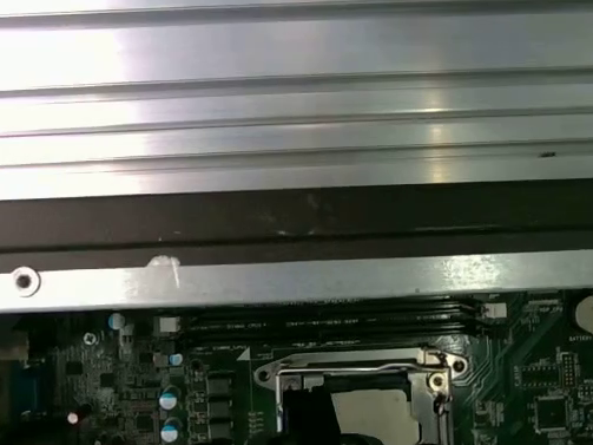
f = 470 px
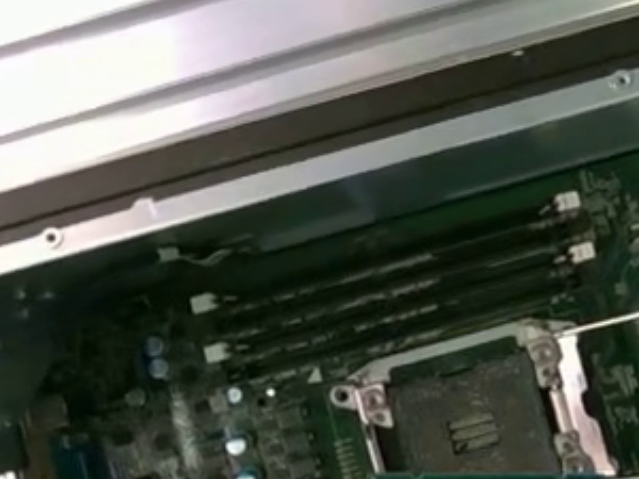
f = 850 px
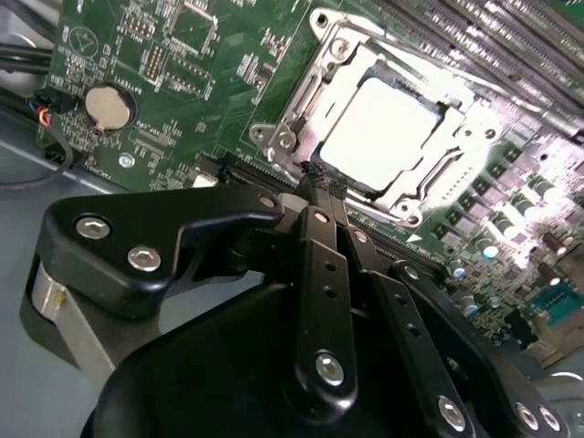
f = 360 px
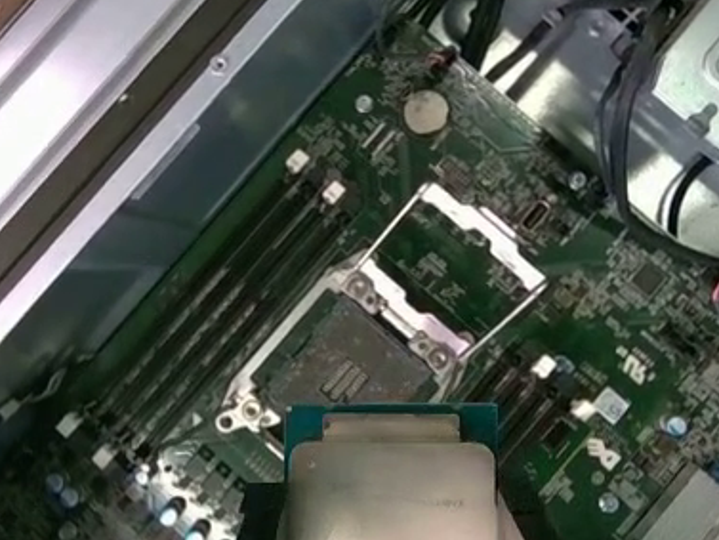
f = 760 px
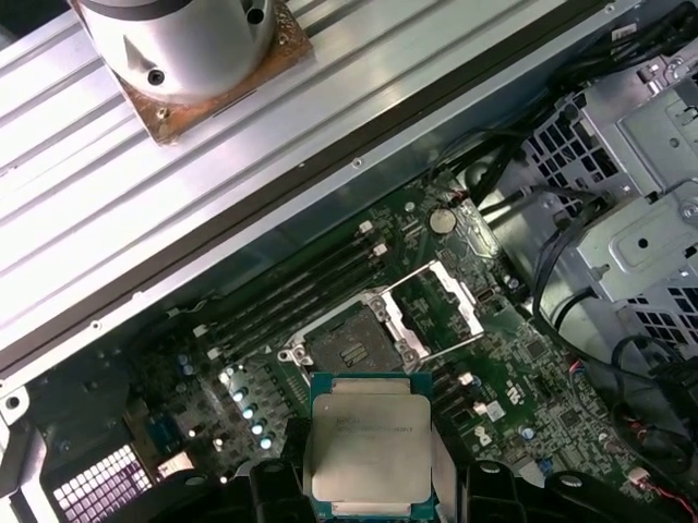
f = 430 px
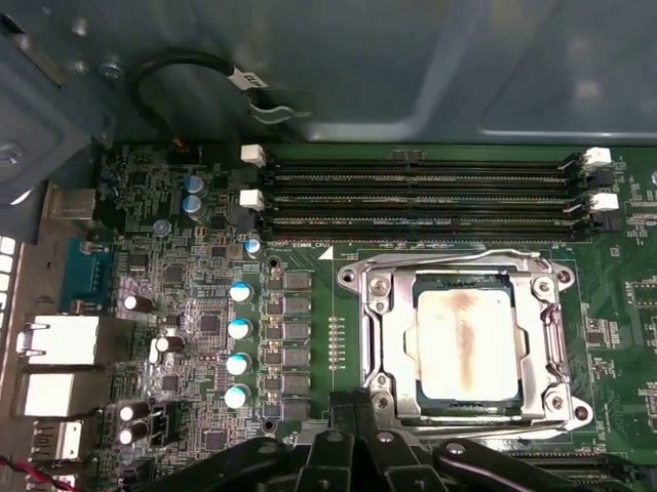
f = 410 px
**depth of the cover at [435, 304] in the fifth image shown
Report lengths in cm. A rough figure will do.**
34

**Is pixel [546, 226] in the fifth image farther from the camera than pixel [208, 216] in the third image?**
Yes.

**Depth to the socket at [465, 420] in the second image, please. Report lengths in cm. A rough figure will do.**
33

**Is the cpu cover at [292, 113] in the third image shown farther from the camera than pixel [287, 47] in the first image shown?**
No.

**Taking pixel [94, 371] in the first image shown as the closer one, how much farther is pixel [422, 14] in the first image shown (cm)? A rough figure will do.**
4

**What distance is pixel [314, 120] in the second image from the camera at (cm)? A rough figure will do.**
20

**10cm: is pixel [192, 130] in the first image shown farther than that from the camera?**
Yes.

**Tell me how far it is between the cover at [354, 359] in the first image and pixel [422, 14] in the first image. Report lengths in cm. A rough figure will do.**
19

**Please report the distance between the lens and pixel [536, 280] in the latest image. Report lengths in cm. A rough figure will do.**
17

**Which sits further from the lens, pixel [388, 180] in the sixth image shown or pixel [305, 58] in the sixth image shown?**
pixel [388, 180] in the sixth image shown

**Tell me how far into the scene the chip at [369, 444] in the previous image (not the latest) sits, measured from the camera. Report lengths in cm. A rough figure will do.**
15

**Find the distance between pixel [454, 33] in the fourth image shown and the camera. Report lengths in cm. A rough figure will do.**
35

